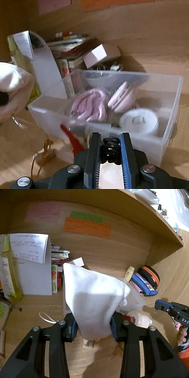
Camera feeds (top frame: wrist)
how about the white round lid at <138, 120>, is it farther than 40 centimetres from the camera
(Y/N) N
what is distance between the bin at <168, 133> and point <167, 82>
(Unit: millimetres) 145 millimetres
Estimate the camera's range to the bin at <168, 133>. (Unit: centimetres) 16.4 centimetres
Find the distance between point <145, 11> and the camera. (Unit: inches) 13.1 inches
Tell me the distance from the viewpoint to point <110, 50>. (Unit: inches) 15.4 inches
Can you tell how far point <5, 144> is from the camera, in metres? 0.336 metres
